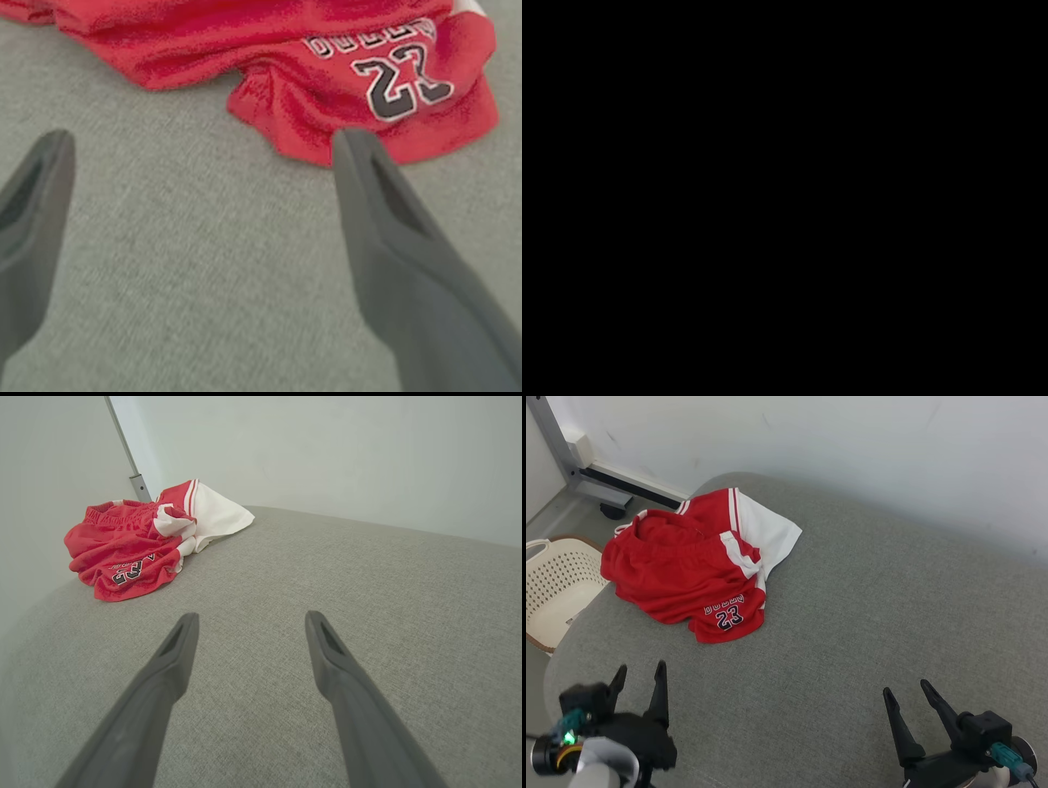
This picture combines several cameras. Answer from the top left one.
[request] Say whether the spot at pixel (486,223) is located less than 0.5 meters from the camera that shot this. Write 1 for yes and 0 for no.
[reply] 1
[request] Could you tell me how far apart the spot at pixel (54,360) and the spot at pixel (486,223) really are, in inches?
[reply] Around 6.2 inches.
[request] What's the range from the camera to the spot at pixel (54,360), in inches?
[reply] 7.7 inches, roughly.
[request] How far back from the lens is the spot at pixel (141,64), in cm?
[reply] Maybe 24.8 centimeters.
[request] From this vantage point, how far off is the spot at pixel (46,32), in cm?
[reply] Around 28.0 centimeters.
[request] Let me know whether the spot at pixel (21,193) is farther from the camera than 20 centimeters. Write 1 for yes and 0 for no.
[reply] 0
